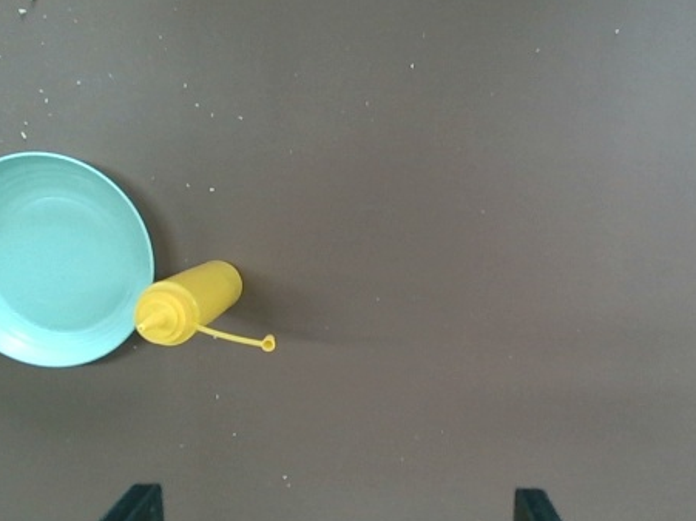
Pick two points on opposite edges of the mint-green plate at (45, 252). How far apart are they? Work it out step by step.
Real size ≈ 19.5 cm
Edge pixels: (5, 353), (81, 163)
Apparent size = sqrt((81 - 5)^2 + (353 - 163)^2) = 205 px
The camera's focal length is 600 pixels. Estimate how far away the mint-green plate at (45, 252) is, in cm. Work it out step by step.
Depth = focal length * real size / apparent size = 600 * 19.5 / 205 = 57.1 cm
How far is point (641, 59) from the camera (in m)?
0.537
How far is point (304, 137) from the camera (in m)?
0.547
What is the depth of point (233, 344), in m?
0.581
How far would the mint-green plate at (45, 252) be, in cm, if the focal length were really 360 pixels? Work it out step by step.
Depth = focal length * real size / apparent size = 360 * 19.5 / 205 = 34.2 cm
